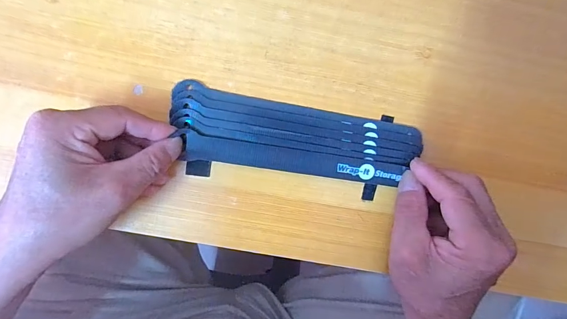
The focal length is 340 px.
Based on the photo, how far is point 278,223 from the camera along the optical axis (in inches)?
11.29

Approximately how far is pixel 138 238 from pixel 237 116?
0.645 feet

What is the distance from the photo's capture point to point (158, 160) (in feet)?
0.784

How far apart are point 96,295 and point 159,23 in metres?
0.265

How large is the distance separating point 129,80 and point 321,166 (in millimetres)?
165

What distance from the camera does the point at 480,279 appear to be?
21.9 cm

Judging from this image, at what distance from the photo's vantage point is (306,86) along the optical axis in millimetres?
273

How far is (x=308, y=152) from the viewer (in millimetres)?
279

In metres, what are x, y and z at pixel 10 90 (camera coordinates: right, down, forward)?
(-0.208, -0.053, 0.260)

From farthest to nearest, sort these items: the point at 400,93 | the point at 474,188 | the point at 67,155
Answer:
the point at 400,93 → the point at 474,188 → the point at 67,155

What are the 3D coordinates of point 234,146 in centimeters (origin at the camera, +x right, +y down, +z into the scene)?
(-3.9, -1.0, 27.4)

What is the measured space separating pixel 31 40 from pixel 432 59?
0.312 m

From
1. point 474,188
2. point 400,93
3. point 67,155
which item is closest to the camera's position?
point 67,155

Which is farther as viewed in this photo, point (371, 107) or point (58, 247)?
point (371, 107)

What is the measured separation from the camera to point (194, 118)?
0.265 meters

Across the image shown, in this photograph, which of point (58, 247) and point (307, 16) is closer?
point (58, 247)

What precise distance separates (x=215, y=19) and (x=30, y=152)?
0.156 m

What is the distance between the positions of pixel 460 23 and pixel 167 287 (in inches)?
15.08

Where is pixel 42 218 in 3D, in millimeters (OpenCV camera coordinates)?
(-140, 34, 199)

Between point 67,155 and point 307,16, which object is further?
point 307,16

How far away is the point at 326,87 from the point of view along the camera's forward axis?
27.5cm

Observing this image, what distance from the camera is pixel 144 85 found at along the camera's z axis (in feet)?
0.871

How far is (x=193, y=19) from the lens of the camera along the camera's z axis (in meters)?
0.263
